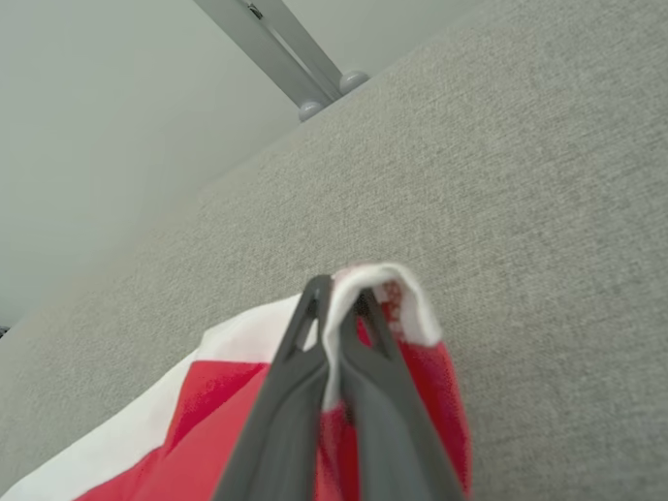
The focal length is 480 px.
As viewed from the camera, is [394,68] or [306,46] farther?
[306,46]

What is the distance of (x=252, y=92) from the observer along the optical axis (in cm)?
62.9

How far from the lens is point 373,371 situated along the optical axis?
78 mm

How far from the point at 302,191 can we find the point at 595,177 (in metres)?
0.145

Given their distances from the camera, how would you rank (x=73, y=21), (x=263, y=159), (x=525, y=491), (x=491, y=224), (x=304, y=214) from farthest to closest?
(x=73, y=21) → (x=263, y=159) → (x=304, y=214) → (x=491, y=224) → (x=525, y=491)

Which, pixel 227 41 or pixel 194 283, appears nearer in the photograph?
pixel 194 283

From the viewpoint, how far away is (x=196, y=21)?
0.558 m

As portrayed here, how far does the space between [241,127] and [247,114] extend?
2.3cm

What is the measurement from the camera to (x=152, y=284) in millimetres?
315

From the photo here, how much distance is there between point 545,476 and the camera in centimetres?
11.3

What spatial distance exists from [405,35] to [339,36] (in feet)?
0.254

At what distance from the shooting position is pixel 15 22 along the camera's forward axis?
55.7cm

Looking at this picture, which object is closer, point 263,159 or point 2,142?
point 263,159

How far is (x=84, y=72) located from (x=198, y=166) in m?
0.197

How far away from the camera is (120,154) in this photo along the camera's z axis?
716 millimetres

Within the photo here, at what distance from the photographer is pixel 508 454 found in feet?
0.395

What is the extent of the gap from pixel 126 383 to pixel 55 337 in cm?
16.9

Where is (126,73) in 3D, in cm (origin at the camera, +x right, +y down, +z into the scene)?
(-26.9, -23.0, 60.9)

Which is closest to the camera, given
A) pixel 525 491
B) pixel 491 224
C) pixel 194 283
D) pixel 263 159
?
pixel 525 491

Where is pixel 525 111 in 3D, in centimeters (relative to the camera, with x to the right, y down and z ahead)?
(7.2, -5.2, 18.2)

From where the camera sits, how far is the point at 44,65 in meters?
0.602

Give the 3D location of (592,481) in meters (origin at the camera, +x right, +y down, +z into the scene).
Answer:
(0.058, 0.051, 0.107)

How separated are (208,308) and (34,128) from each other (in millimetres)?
608
